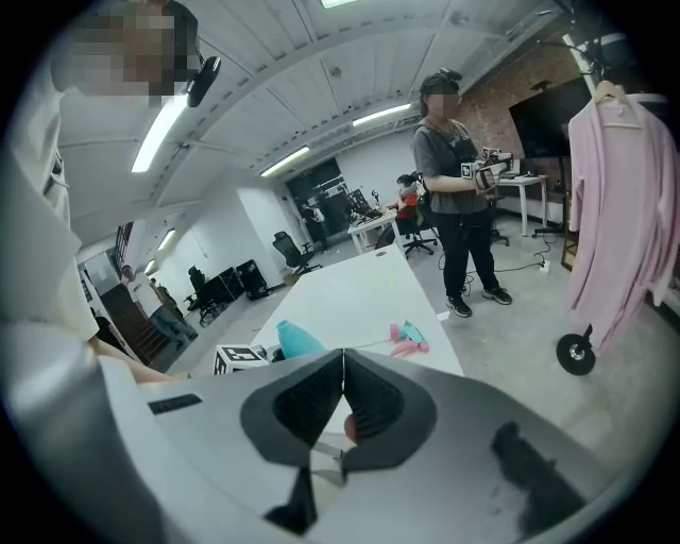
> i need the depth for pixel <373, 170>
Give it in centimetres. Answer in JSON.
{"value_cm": 385.4}
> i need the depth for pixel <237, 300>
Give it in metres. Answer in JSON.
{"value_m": 3.215}
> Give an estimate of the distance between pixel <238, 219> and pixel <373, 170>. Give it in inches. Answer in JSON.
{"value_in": 139.8}
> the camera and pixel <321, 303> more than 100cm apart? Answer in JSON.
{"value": false}
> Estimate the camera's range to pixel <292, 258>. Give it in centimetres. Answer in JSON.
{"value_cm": 321.2}
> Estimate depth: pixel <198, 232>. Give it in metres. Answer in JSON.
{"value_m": 3.085}
